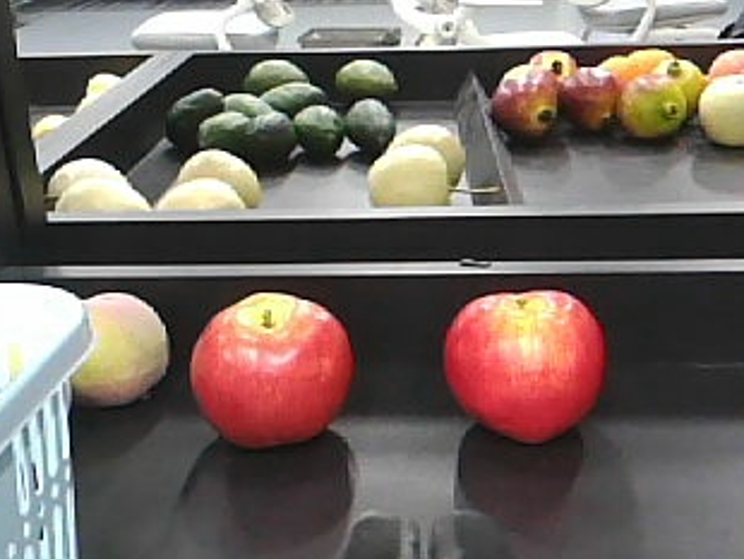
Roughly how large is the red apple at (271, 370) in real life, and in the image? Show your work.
Physical span ≈ 9.6 cm
Edges: (190, 370), (351, 370)
Span in the image = 351 − 190 = 161 px
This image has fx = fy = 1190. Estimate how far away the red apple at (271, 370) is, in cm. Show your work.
Depth = focal length × physical span / span in the image = 1190 × 9.6 / 161 = 71.0 cm
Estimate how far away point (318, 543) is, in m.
0.64
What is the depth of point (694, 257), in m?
0.92
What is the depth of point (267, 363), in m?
0.69
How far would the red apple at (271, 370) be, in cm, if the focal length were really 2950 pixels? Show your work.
Depth = focal length × physical span / span in the image = 2950 × 9.6 / 161 = 175.9 cm
